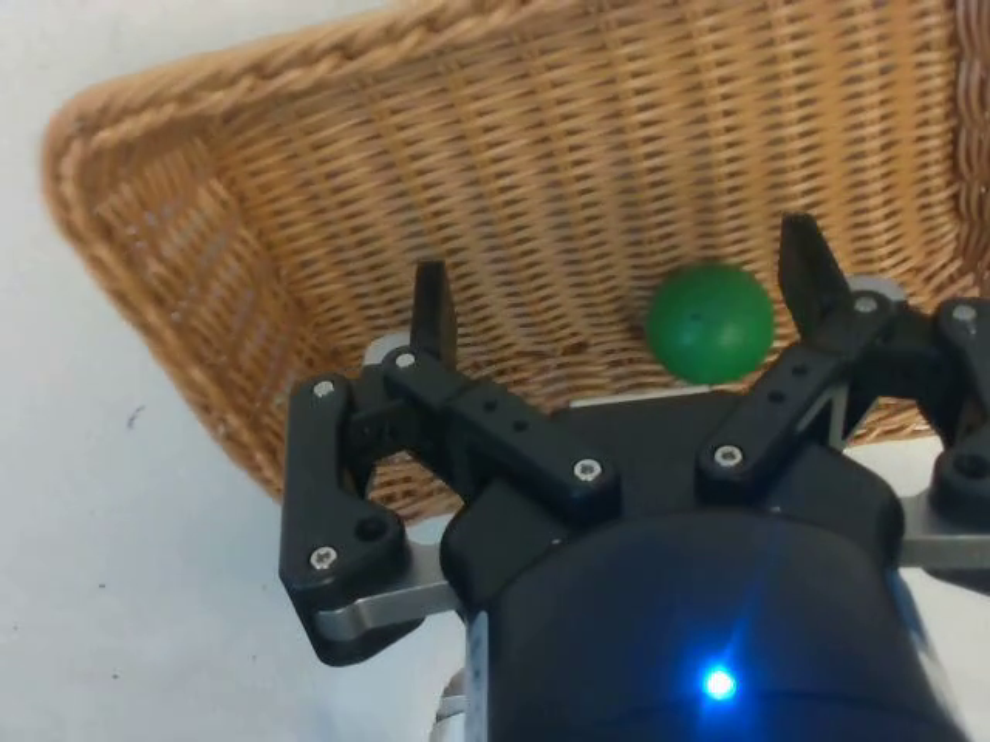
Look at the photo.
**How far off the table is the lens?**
30.0 cm

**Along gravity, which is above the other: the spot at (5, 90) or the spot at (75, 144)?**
The spot at (75, 144)

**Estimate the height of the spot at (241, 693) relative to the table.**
0.0 cm

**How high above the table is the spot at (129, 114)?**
6.4 cm

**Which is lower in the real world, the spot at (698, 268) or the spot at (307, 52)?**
The spot at (698, 268)

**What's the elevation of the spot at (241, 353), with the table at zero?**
4.3 cm

